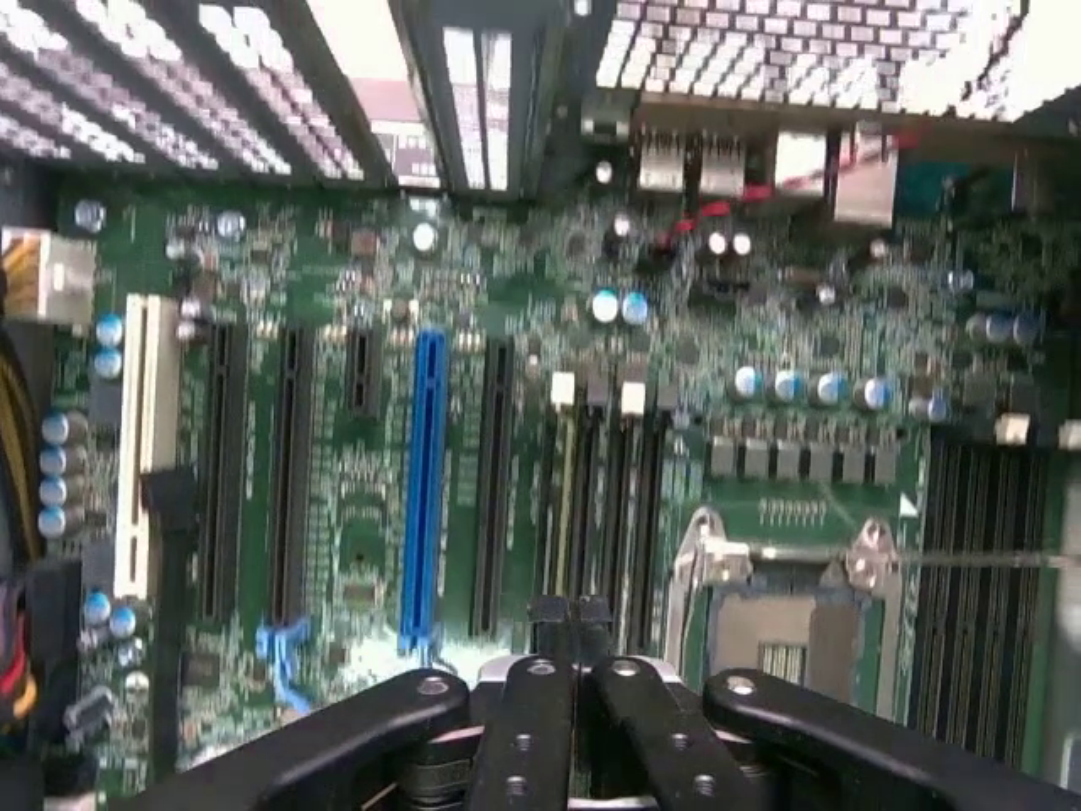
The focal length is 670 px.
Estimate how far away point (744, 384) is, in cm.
20.2
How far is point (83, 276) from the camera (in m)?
0.19
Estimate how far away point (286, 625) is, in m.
0.20
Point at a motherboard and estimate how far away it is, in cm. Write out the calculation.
Location: (441, 413)
Edges: (43, 494), (935, 500)
Size in the image = √((935 - 43)² + (500 - 494)²) = 892 px
Physical size ≈ 27.5 cm
Distance = focal length · physical size / size in the image = 670 · 27.5 / 892 = 20.7 cm
